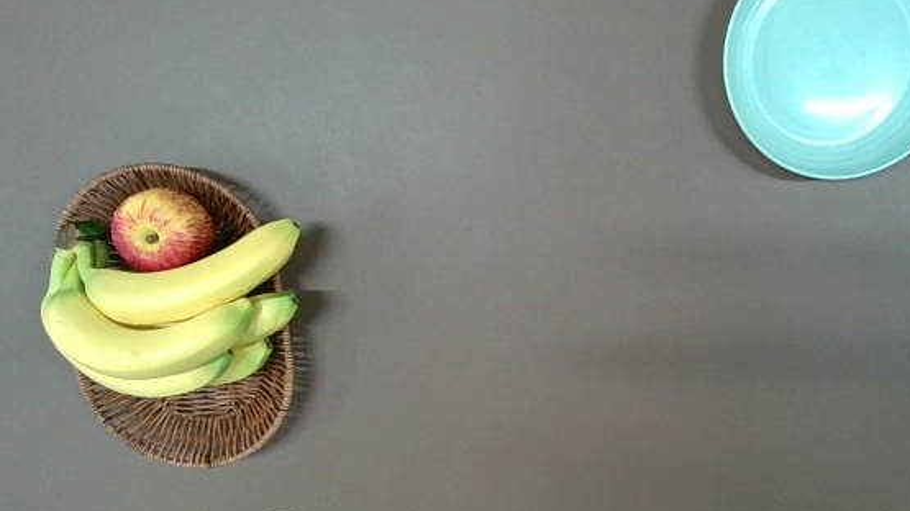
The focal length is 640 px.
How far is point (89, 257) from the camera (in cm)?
51.7
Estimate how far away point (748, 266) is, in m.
0.575
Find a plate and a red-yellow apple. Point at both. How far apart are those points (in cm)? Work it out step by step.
Plate: pixel (846, 38), depth ≈ 53.0 cm
Red-yellow apple: pixel (161, 228), depth ≈ 50.9 cm
Difference across the image ≈ 58.6 cm
Depth difference = 53.0 - 50.9 = 2.1 cm
Total distance = √(difference across the image² + depth difference²) = √(58.6² + 2.1²) = 58.6 cm
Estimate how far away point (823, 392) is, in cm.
59.8
